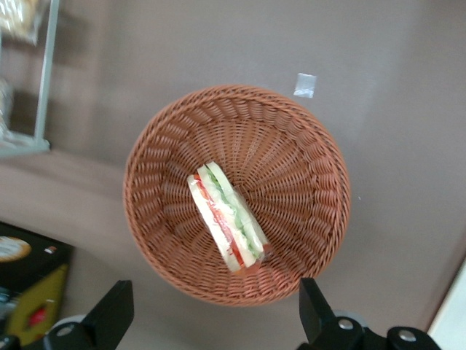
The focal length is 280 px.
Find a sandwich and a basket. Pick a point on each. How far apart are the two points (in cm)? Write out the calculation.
Sandwich: pixel (227, 218), depth ≈ 33.1 cm
Basket: pixel (320, 146), depth ≈ 34.7 cm
Difference in the image plane ≈ 14.2 cm
Depth difference = 34.7 − 33.1 = 1.6 cm
Total distance = √(difference in the image plane² + depth difference²) = √(14.2² + 1.6²) = 14.3 cm
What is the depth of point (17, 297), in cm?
34.6
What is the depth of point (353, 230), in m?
0.414
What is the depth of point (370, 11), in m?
0.363
